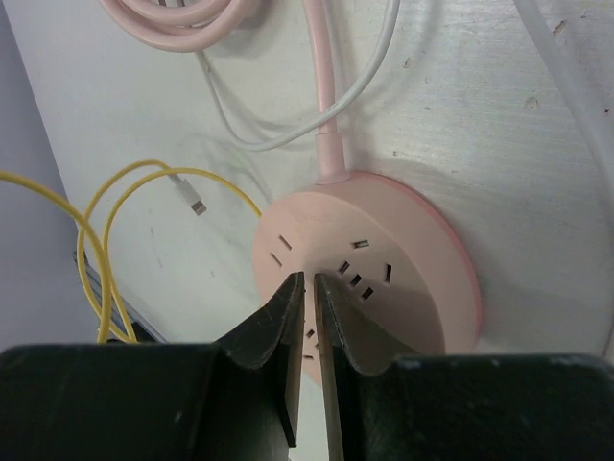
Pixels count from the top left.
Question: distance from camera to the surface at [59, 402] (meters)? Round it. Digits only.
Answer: 0.03

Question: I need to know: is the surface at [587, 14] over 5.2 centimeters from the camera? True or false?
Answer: true

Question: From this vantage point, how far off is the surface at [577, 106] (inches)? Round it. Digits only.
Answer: 3

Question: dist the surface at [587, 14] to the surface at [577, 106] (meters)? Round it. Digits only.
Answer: 0.02

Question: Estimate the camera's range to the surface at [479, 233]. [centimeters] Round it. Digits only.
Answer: 12

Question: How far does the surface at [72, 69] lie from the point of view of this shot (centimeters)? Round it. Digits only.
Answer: 28

